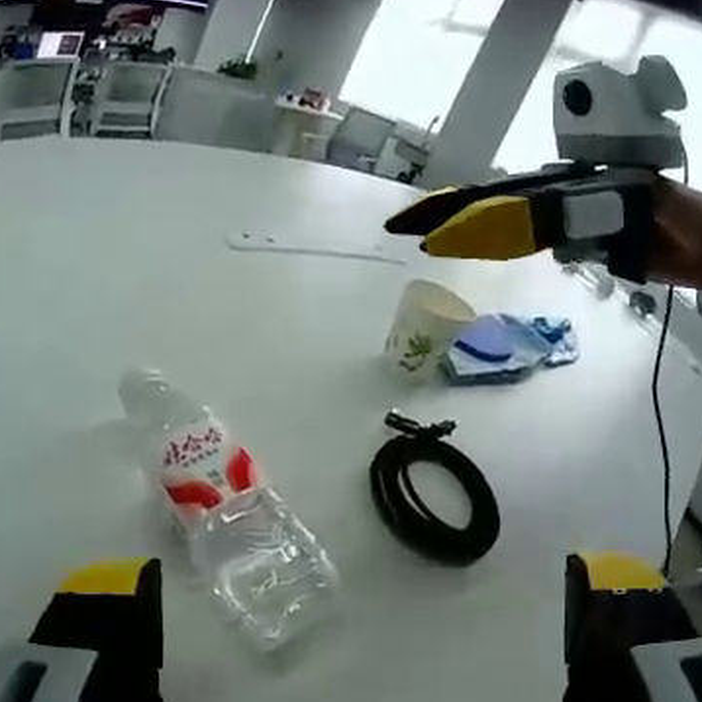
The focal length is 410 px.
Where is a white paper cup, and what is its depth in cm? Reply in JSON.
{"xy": [432, 316], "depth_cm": 34.8}
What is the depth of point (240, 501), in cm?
17.8
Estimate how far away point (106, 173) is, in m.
0.542
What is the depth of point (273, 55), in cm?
439.9
